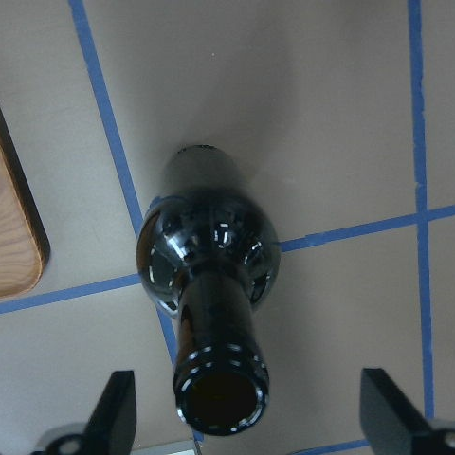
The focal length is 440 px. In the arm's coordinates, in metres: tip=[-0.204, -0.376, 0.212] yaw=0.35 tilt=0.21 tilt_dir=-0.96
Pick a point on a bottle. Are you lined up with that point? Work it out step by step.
Bottle: at (208, 253)
Spot straight below the gripper: (213, 216)
Offset right in the image ≈ -0.011 m
Offset up in the image ≈ 0.035 m (measured parallel to the ground, though from here the point appears below the landing spot)
Image right, in the arm's axes = (cos(yaw), sin(yaw)) = (cos(0.35), sin(0.35)) = (0.939, 0.343)
Image up, in the arm's axes = (-sin(yaw), cos(yaw)) = (-0.343, 0.939)
Move = offset right · image right + offset up · image up = -0.011 · (0.939, 0.343) + 0.035 · (-0.343, 0.939) = (-0.022, 0.029) m
New position = tip + move = (-0.204, -0.376) + (-0.022, 0.029) = (-0.226, -0.347) m
Distance to move = √((-0.022)² + 0.029²) = 0.036 m
Lined up (within 0.02 m)? 0.036 ≥ 0.02, so no
